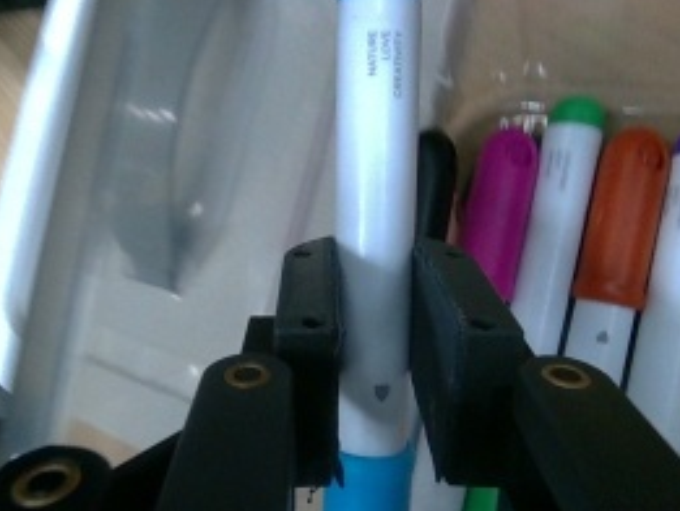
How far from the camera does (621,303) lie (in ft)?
0.473

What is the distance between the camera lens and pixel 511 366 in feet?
0.250

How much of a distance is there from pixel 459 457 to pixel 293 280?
3.6 cm

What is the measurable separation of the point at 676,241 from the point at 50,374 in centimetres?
21.8

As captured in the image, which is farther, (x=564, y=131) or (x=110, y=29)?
(x=110, y=29)

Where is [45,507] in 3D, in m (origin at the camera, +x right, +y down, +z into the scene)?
(-0.029, 0.024, 0.053)

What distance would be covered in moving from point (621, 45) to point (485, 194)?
66mm

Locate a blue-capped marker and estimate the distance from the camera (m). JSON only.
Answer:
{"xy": [376, 212], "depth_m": 0.099}

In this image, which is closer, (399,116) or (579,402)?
(579,402)

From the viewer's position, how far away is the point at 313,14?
199mm

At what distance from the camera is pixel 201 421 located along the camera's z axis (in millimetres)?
63

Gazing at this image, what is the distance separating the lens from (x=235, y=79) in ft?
0.667

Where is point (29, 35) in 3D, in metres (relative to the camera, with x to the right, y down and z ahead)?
(-0.142, -0.101, 0.254)

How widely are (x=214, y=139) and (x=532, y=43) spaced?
0.361ft

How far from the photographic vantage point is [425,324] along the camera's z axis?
0.303 ft

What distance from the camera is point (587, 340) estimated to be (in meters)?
0.147

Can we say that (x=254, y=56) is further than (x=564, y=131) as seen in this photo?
Yes

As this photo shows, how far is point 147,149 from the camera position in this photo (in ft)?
0.563
